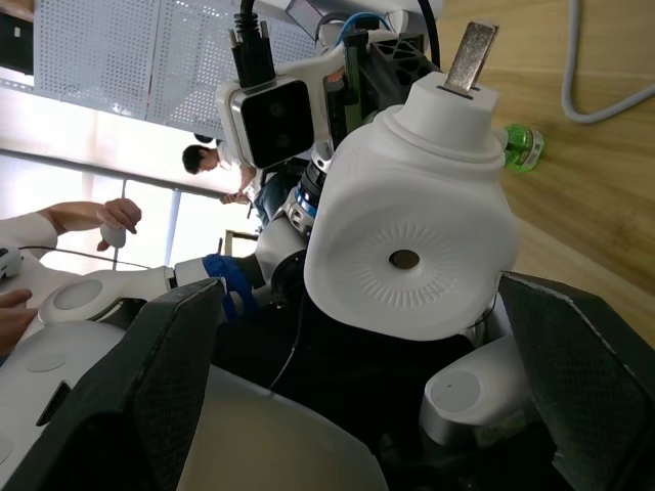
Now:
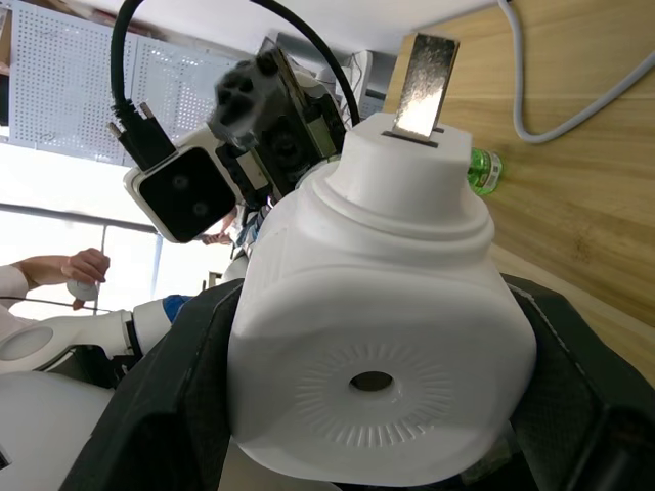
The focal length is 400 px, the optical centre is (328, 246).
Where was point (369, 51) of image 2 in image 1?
[405, 11]
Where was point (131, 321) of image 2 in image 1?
[173, 278]
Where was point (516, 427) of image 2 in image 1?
on the gripper
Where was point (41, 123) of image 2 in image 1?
[65, 73]
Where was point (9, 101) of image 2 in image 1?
[34, 50]
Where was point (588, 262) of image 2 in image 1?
[628, 248]
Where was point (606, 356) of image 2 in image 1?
on the gripper
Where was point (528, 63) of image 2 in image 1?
[583, 37]
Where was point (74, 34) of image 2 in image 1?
out of view
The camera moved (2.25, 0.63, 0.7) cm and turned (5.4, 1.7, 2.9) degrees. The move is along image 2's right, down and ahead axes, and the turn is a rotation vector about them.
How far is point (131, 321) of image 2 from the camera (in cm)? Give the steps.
Match in image 1: (173, 278)
Lens distortion: small
Without the rotation = (173, 278) rotated by (-5.4, -1.7, -2.9) degrees = (160, 325)
Parallax in x = 160 − 131 = 29 px
Pixels from centre = 160 − 328 = -168 px
Depth = (focal length × move right − pixels from centre × move ahead) ÷ parallax = (400 × 2.25 − (-168) × 0.7) ÷ 29 = (900 − (-117.6)) ÷ 29 = 1017.6 ÷ 29 = 35.1 cm
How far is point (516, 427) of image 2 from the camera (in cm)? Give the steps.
Match in image 1: it moves with the camera, so can't triangulate
Estimated depth ≈ 8.4 cm
